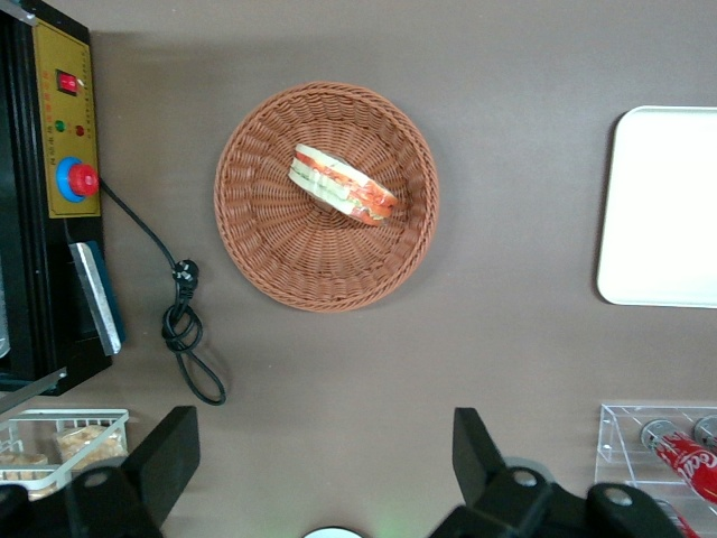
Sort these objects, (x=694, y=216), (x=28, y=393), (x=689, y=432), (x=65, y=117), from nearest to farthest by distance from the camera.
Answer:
(x=28, y=393) < (x=65, y=117) < (x=694, y=216) < (x=689, y=432)

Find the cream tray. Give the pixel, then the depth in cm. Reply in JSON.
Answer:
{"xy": [661, 213], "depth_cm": 58.8}

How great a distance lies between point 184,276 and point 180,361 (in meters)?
0.14

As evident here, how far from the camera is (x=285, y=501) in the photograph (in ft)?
2.29

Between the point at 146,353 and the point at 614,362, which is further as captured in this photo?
the point at 146,353

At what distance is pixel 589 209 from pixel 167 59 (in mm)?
620

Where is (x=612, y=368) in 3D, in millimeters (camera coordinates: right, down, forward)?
(365, 136, 630)

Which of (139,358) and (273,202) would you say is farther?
(139,358)

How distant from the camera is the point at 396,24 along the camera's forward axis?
1.885 ft

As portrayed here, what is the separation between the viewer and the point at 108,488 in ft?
0.33

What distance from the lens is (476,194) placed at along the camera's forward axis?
602 millimetres

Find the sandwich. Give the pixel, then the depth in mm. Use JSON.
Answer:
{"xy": [342, 185], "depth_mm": 493}

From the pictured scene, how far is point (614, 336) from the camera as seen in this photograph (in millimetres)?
622

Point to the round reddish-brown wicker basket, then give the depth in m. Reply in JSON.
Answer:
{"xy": [280, 258], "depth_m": 0.616}

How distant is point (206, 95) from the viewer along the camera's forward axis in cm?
60.3

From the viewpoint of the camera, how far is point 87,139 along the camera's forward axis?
589mm

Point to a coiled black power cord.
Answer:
[185,336]

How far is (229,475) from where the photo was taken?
0.70 metres

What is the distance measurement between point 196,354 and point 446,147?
0.48 metres

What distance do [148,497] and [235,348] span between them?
0.56 m

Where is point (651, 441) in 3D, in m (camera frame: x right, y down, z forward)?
(0.422, 0.242, 0.628)
